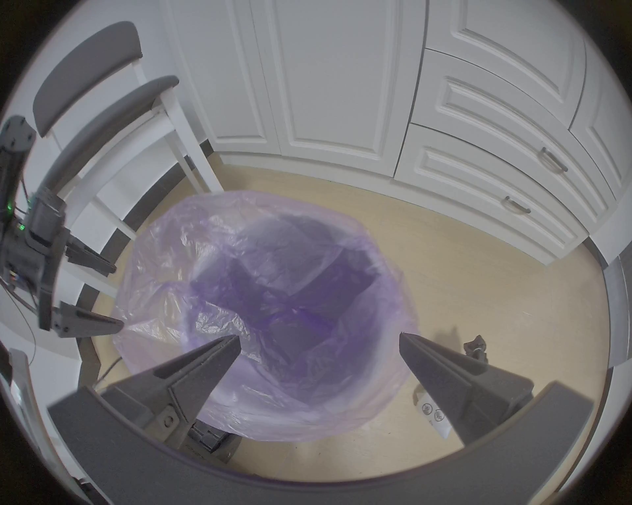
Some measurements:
How far back is pixel (415, 182) relative to pixel (216, 372), as seen by the camera? Tell me briefly.
Roughly 39 centimeters farther from the camera.
How far back is pixel (417, 160) relative to pixel (381, 334), as seen by the camera? Tell me briefly.
Roughly 26 centimeters farther from the camera.
How far back is pixel (208, 122) relative to pixel (373, 292), as seen by the camera? Tell me briefly.
Roughly 37 centimeters farther from the camera.
Pixel (196, 185) — depth? Tell me briefly.
Its depth is about 58 centimeters.
